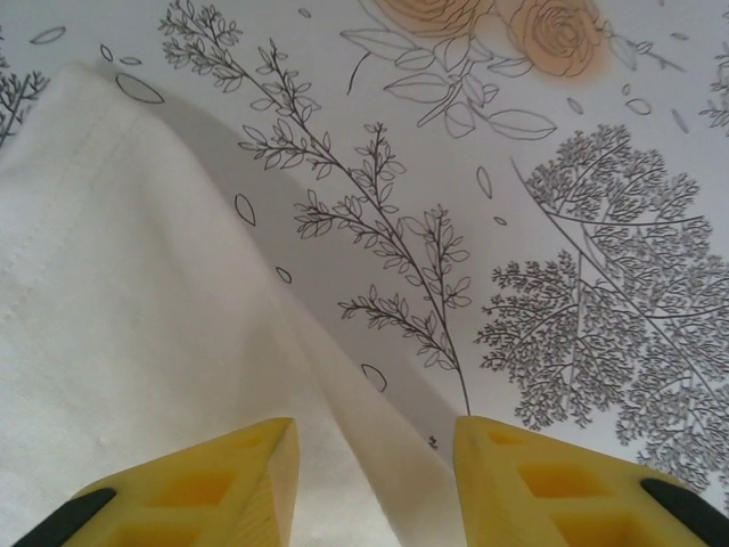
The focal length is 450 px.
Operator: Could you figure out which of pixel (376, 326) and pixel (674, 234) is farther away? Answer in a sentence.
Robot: From the camera's viewpoint, the farther of pixel (376, 326) and pixel (674, 234) is pixel (674, 234).
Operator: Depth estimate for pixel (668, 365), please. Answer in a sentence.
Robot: The picture puts pixel (668, 365) at a depth of 131 mm.
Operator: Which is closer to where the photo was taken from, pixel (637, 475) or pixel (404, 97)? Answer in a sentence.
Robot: Out of pixel (637, 475) and pixel (404, 97), closest to the camera is pixel (637, 475).
